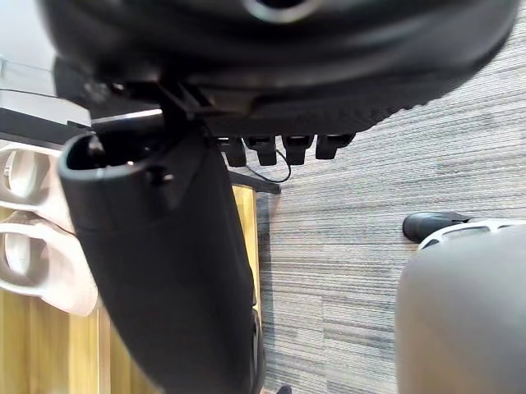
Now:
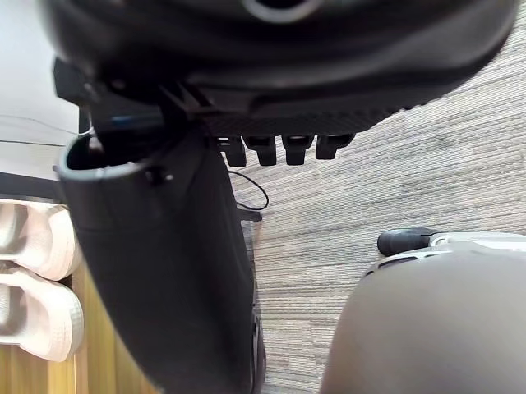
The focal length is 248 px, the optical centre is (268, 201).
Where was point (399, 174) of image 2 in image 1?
[435, 154]
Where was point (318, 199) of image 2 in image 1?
[343, 176]
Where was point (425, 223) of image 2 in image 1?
[457, 208]
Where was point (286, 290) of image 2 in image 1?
[300, 265]
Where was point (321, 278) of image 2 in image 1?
[338, 256]
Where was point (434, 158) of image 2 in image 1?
[477, 140]
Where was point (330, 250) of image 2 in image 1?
[350, 229]
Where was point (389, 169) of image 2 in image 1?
[425, 148]
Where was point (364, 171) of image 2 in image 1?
[397, 148]
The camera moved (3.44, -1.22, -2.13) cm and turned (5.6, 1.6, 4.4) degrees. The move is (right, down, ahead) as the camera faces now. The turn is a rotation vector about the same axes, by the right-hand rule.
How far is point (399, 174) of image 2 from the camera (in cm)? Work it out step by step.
In image 1: (435, 154)
Lens distortion: small
Without the rotation = (435, 154) rotated by (-5.6, -1.6, -4.4) degrees = (420, 167)
Disparity in x = 420 - 399 = 21 px
Pixels from centre = 420 - 268 = 152 px
Depth = (focal length * move right - pixels from centre * move ahead) / disparity = (248 * 3.44 - 152 * (-2.13)) / 21 = (853.12 - (-323.76)) / 21 = 1176.88 / 21 = 56.0 cm
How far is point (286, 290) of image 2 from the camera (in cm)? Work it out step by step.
In image 1: (300, 265)
Lens distortion: small
Without the rotation = (300, 265) rotated by (-5.6, -1.6, -4.4) degrees = (300, 289)
Disparity in x = 300 - 286 = 14 px
Pixels from centre = 300 - 268 = 32 px
Depth = (focal length * move right - pixels from centre * move ahead) / disparity = (248 * 3.44 - 32 * (-2.13)) / 14 = (853.12 - (-68.16)) / 14 = 921.28 / 14 = 65.8 cm
